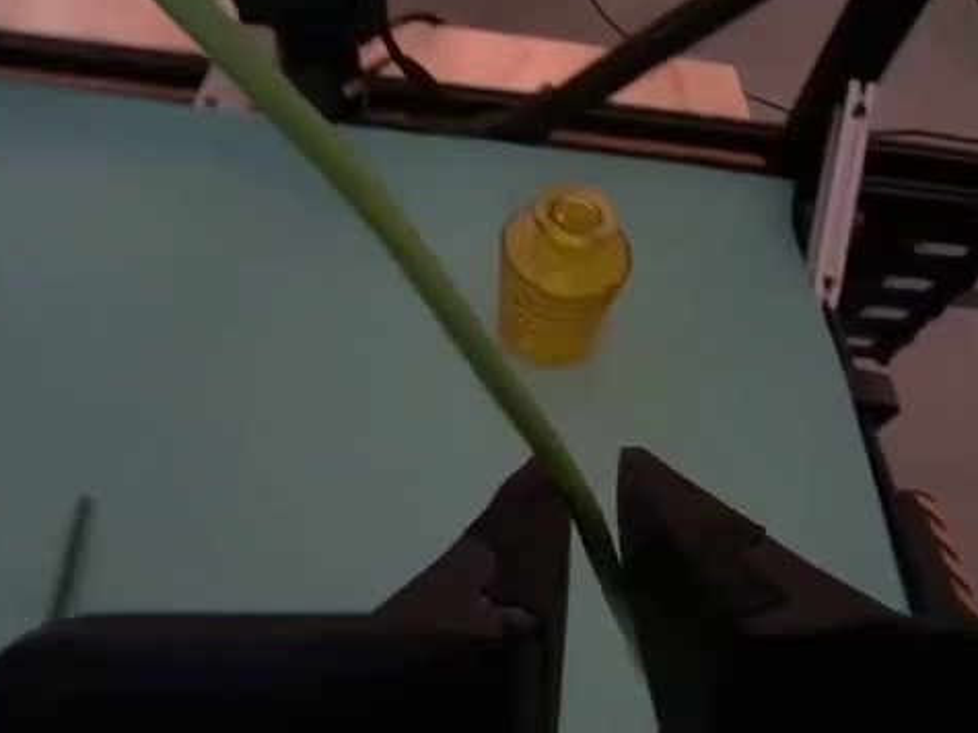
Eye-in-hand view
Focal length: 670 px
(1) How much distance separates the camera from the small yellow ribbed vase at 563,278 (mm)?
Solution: About 349 mm from the camera.
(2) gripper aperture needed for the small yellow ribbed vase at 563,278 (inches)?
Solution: Best guess: 2.7 in.
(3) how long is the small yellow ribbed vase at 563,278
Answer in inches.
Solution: It's 4.1 in long.
